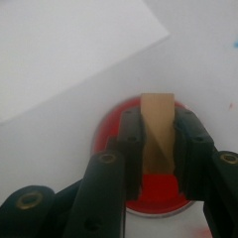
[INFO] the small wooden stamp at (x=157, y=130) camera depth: 0.095 meters
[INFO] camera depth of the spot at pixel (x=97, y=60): 0.174 meters
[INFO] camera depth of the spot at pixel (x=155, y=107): 0.095 meters
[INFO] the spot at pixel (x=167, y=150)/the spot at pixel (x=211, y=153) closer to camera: The spot at pixel (x=211, y=153)
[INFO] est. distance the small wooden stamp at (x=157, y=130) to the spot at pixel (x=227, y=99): 0.096 meters
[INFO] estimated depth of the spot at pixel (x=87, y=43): 0.179 meters
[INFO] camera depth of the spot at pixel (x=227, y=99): 0.160 meters
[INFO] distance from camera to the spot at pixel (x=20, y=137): 0.157 meters
